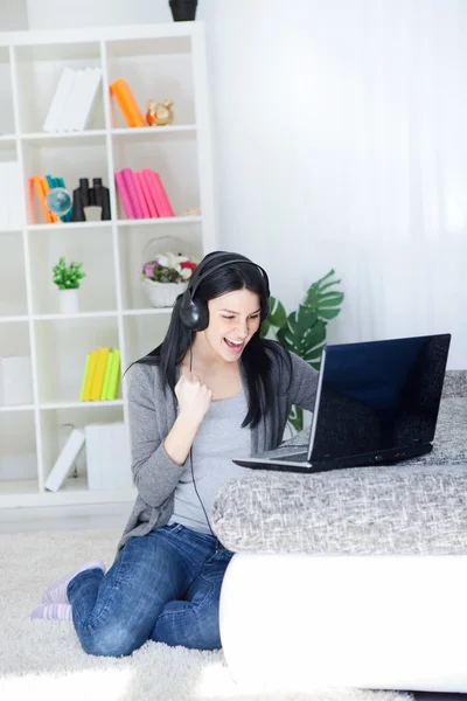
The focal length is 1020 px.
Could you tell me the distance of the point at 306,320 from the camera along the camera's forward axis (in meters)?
4.09

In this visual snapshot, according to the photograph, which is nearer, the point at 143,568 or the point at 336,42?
the point at 143,568

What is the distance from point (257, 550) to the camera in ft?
5.40

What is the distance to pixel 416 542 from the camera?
1.59 meters

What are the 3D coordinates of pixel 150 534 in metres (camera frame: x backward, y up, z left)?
(-2.19, -0.39, 0.18)

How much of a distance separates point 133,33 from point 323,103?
2.78 feet

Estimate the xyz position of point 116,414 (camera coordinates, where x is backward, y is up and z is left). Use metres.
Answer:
(-4.66, -0.29, 0.53)

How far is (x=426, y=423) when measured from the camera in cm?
195

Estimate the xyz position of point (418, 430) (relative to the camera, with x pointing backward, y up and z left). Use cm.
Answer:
(-193, -15, -35)

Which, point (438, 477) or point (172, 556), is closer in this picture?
point (438, 477)

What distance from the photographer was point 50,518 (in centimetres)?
403

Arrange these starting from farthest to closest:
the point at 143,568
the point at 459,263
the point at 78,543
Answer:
the point at 459,263 → the point at 78,543 → the point at 143,568

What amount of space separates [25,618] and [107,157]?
235 centimetres

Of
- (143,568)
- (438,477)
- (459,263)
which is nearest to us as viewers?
(438,477)

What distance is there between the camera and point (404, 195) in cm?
421

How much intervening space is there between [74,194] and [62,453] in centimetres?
109

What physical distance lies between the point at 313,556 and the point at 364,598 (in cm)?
10

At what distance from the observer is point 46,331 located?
176 inches

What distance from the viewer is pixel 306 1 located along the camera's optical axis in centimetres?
433

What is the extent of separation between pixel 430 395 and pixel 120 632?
76 centimetres

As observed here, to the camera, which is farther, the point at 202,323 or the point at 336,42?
the point at 336,42

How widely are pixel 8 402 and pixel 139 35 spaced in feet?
5.31

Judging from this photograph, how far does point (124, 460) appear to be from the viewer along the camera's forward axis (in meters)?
4.25
